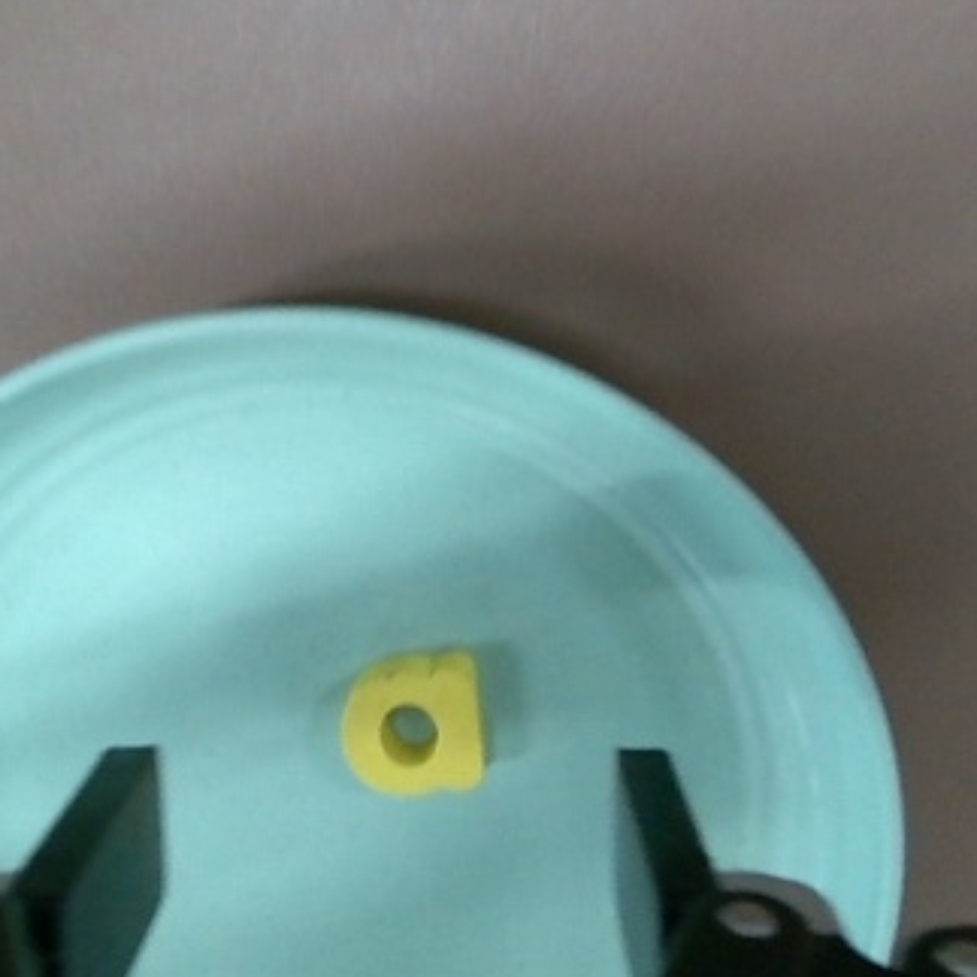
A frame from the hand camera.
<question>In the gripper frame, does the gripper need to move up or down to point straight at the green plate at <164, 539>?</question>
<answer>up</answer>
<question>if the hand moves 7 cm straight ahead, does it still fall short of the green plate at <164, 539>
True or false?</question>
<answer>false</answer>
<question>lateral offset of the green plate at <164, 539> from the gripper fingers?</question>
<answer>left by 0.042 m</answer>
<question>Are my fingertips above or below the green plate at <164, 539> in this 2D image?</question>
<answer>below</answer>
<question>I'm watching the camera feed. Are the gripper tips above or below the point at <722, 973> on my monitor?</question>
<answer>above</answer>
